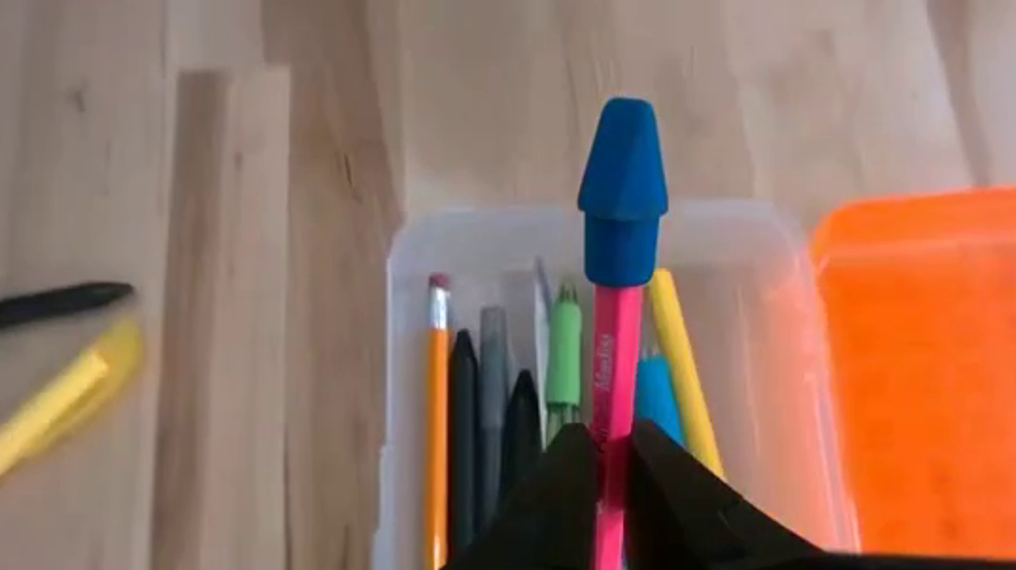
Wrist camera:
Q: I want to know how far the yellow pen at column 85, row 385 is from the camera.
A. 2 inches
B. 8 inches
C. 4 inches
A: B. 8 inches
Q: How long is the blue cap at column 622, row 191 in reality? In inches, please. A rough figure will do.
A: 1 inch
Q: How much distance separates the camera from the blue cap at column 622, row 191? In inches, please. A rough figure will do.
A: 4 inches
